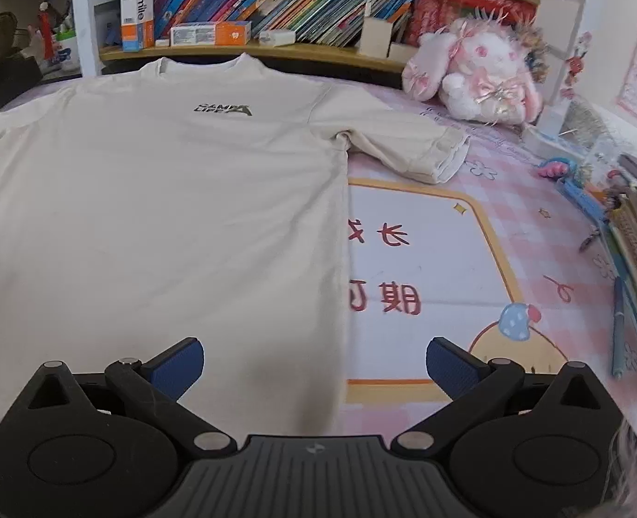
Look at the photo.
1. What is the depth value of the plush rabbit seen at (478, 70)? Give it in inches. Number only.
16.8
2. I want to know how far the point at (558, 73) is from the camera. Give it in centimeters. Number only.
46.7
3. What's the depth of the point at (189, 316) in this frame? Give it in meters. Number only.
0.199
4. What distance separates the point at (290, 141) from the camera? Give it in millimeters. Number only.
345
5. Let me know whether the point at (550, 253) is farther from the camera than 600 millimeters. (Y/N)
N
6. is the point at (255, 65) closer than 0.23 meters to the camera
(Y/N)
N
